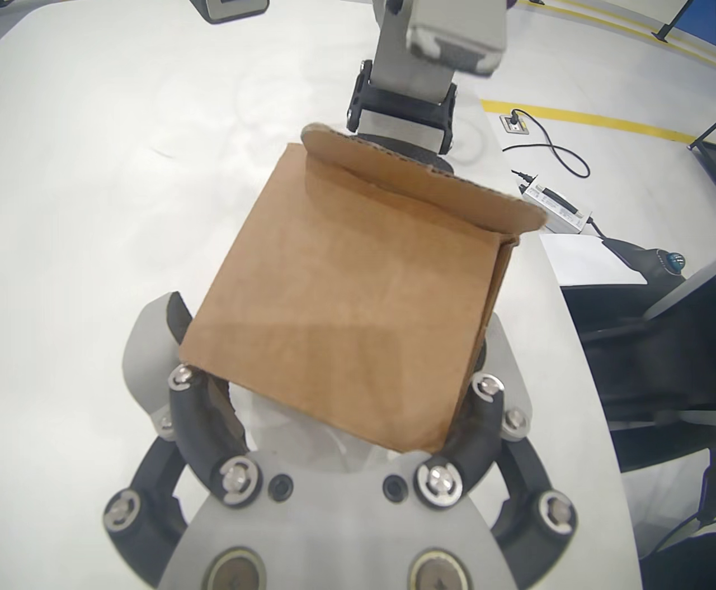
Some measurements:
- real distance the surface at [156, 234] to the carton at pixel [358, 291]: 17 cm
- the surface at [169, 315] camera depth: 9 cm
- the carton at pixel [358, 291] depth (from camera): 9 cm
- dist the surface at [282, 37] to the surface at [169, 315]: 37 cm
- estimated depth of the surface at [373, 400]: 8 cm
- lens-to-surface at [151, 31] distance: 28 cm
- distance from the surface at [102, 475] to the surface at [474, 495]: 19 cm
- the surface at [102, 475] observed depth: 12 cm
